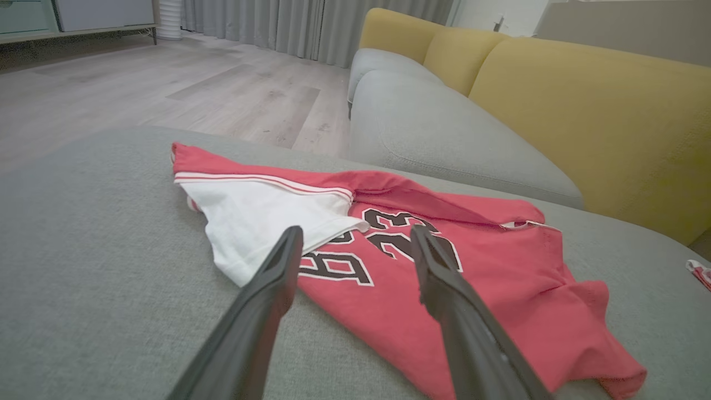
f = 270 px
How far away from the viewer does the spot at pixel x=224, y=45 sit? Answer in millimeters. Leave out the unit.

2873

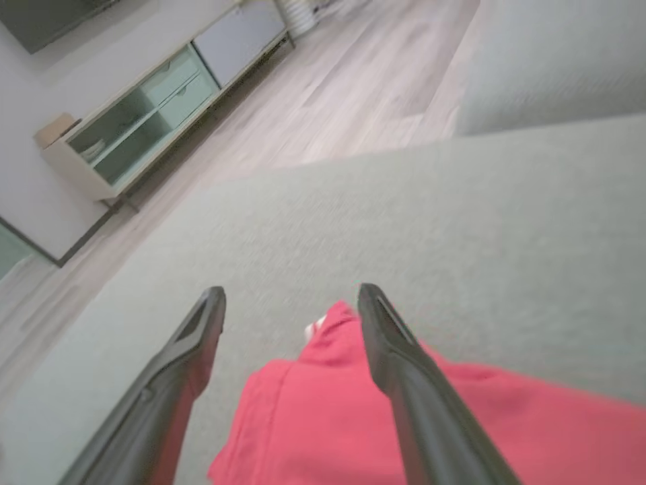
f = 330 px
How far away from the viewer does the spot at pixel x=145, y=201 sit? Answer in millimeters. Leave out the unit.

1899

